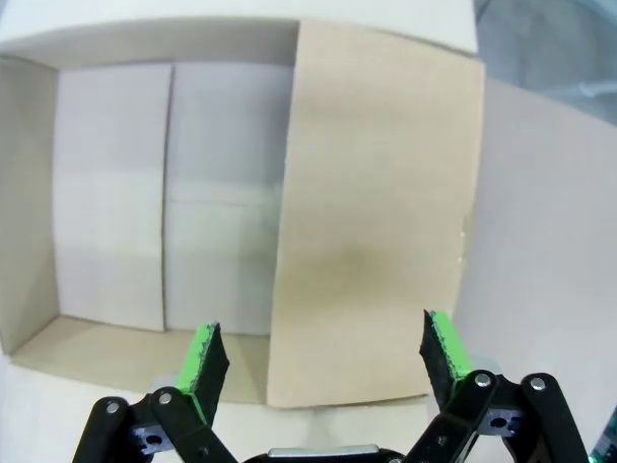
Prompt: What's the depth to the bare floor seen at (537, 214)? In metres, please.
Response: The camera is 0.338 m from the bare floor seen at (537, 214).

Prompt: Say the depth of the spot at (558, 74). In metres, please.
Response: Depth: 1.190 m.

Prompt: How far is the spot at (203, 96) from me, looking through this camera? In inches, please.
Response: About 11.7 in from the camera.

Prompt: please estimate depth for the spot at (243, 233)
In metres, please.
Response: 0.319 m, roughly.

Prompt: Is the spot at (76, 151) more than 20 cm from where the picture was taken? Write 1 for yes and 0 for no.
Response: 1

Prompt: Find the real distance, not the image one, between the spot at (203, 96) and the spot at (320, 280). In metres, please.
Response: I'd say 0.194 m.

